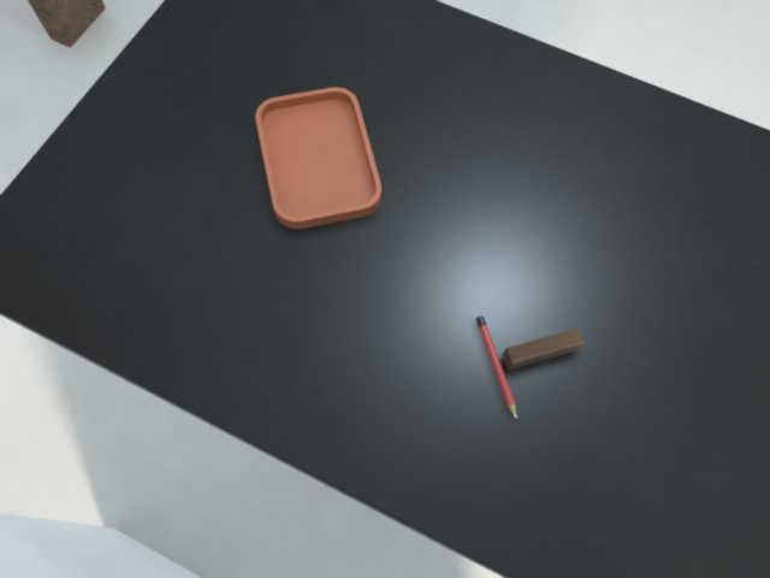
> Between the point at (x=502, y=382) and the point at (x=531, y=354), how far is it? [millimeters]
About 37 millimeters
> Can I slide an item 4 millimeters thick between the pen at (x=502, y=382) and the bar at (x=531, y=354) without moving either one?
Yep
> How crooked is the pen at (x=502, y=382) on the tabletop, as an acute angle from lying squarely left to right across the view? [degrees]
About 74 degrees
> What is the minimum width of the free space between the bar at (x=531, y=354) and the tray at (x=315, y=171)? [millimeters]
About 197 millimeters
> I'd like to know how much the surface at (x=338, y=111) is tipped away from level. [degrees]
About 0 degrees
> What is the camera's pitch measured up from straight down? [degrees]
About 23 degrees
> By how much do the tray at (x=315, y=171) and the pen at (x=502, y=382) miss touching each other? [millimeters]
About 155 millimeters
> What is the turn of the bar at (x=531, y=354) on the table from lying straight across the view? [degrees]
About 17 degrees
